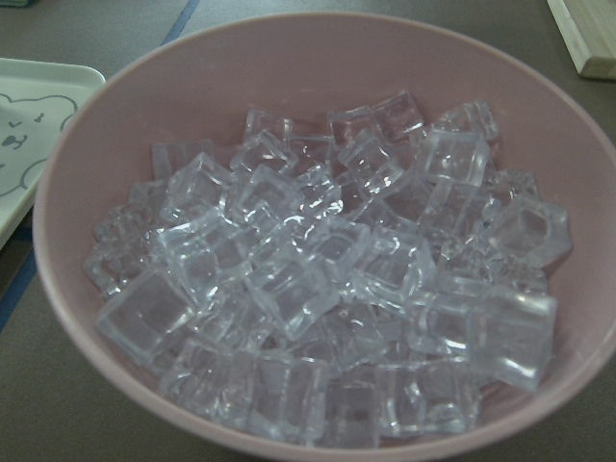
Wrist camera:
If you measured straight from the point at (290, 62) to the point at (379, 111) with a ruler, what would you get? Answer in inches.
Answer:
~2.1in.
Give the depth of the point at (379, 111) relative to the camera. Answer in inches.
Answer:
~9.2in.
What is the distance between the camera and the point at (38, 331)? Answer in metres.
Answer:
~0.218m.
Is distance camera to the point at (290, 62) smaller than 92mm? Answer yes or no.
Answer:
No.
